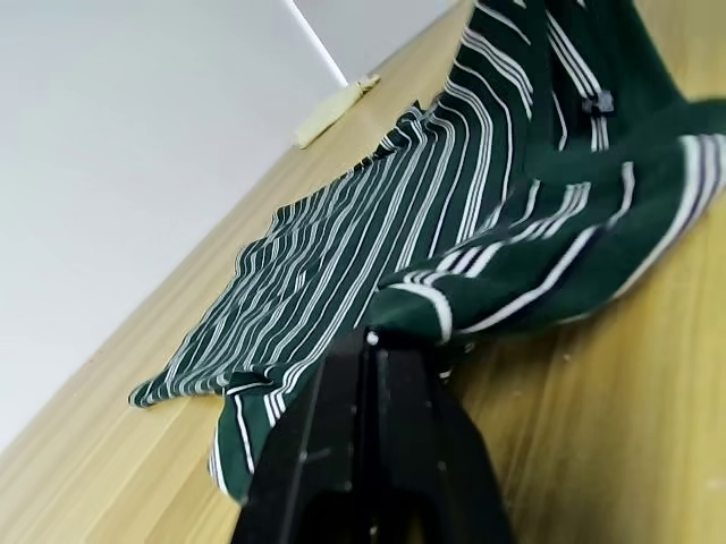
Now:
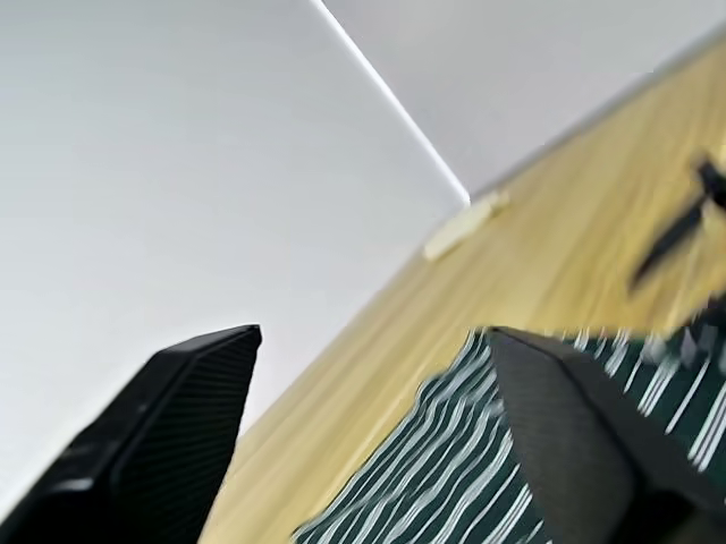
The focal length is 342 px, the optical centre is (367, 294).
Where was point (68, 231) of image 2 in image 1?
out of view
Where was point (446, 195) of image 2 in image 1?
[319, 77]
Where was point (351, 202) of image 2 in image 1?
[204, 69]
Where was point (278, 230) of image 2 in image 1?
[108, 94]
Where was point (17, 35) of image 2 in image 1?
out of view
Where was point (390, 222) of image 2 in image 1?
[256, 101]
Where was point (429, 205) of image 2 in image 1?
[301, 87]
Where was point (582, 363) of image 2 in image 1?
on the gripper
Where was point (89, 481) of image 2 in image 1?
on the gripper
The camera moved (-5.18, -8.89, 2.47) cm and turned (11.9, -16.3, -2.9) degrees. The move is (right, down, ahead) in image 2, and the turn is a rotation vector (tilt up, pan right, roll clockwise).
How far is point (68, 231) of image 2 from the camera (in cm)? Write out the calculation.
Match in image 1: out of view, so can't triangulate
Estimated depth ≈ 55.0 cm
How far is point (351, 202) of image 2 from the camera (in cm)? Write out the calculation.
Match in image 1: (204, 69)
Lens distortion: small
Corrected for the turn = (204, 69) rotated by (-11.9, 16.3, 2.9) degrees = (330, 168)
Parallax in y = 168 − 202 = -34 px
Pixels from centre = 168 − 294 = -126 px
Depth = (focal length × move down − pixels from centre × move ahead) ÷ parallax = (342 × (-8.89) − (-126) × 2.47) ÷ (-34) = (-3040.38 − (-311.22)) ÷ (-34) = -2729.16 ÷ (-34) = 80.3 cm
